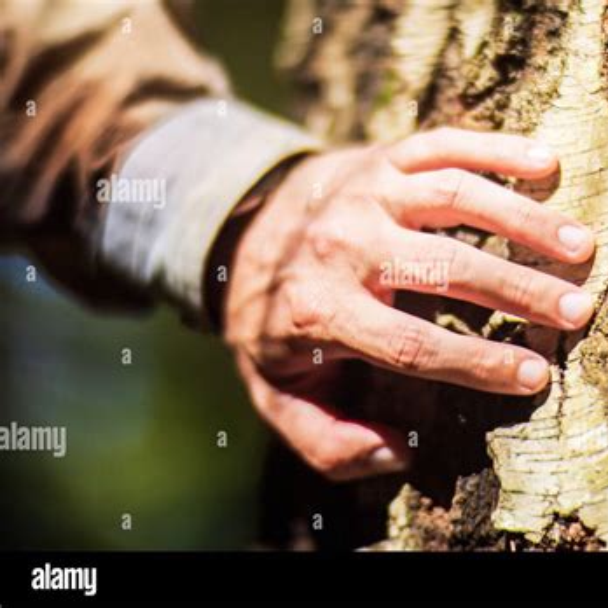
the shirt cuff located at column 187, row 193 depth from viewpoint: 47.5 cm.
